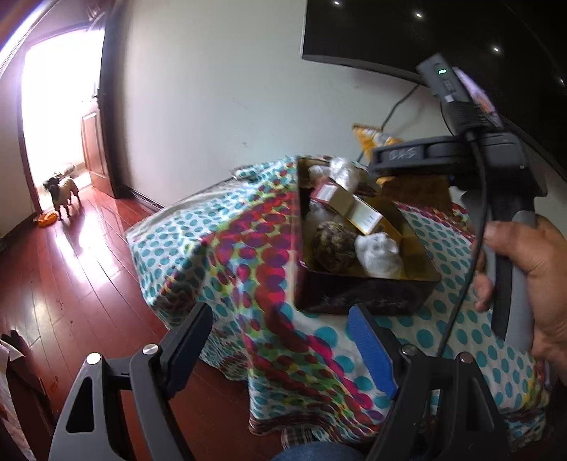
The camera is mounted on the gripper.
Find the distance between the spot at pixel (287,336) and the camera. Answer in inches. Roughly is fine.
Somewhere near 9 in.
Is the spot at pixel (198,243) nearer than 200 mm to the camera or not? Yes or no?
No.
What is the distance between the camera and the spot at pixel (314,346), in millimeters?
Somewhere near 210 mm.
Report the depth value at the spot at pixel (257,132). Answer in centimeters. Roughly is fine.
Around 70 cm.
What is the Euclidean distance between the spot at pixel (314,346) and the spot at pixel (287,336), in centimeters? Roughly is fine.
Best guess: 3 cm.
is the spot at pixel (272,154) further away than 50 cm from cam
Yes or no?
Yes.
